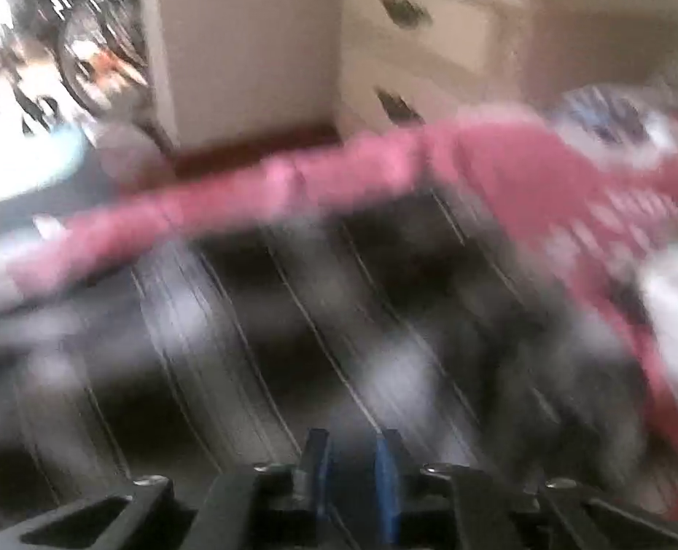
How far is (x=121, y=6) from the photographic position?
138.3 centimetres

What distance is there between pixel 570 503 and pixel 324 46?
1323 millimetres

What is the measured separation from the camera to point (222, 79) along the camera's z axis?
1.232 m

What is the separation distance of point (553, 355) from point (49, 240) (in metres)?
0.295

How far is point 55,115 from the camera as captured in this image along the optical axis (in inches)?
64.48

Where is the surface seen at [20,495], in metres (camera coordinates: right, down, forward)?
(-0.117, 0.078, 0.162)

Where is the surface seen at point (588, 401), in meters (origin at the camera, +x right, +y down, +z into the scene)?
(0.087, 0.042, 0.171)

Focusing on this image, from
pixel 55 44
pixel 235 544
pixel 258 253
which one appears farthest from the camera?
pixel 55 44

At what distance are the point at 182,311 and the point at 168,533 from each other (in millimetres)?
135

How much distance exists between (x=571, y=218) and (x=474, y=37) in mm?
511

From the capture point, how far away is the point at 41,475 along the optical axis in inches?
6.58

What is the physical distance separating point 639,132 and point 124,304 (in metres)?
0.410

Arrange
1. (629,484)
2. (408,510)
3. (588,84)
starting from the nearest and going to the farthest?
(408,510) → (629,484) → (588,84)

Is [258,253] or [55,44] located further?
[55,44]

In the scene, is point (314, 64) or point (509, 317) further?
point (314, 64)

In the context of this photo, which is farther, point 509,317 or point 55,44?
point 55,44

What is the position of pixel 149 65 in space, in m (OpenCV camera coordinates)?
(-0.490, -0.552, 1.291)

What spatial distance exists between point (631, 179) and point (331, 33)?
104.6 centimetres

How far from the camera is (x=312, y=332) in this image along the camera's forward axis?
0.675ft

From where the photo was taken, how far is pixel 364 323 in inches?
8.23

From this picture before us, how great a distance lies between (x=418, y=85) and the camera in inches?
34.85

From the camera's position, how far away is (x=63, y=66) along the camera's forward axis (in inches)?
56.45

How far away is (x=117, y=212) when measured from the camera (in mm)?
333
